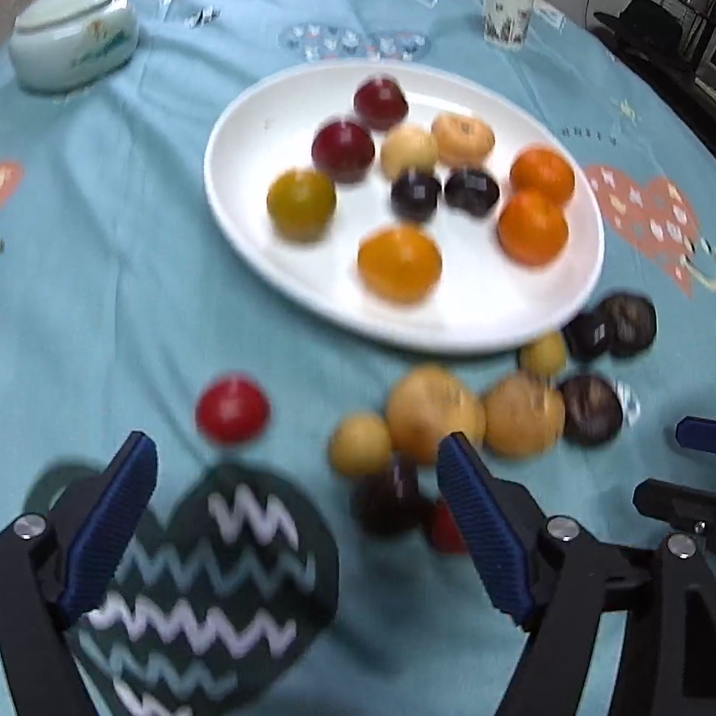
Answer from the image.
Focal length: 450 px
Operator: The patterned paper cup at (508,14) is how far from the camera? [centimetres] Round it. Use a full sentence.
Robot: The patterned paper cup at (508,14) is at a depth of 40 centimetres.
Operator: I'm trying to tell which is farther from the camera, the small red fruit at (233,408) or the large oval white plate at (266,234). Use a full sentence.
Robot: In terms of distance to the camera, between the small red fruit at (233,408) and the large oval white plate at (266,234) the larger belongs to the large oval white plate.
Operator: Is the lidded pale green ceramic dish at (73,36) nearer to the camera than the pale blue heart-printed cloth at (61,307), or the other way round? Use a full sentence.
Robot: Of the pale blue heart-printed cloth at (61,307) and the lidded pale green ceramic dish at (73,36), the one in front from the camera's view is the pale blue heart-printed cloth.
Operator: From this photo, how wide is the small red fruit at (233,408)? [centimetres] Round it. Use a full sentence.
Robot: From the image, the width of the small red fruit at (233,408) is estimated at 3 centimetres.
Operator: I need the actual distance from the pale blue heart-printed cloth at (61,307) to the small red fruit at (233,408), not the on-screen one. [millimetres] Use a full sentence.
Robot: The distance separating the pale blue heart-printed cloth at (61,307) and the small red fruit at (233,408) is roughly 120 millimetres.
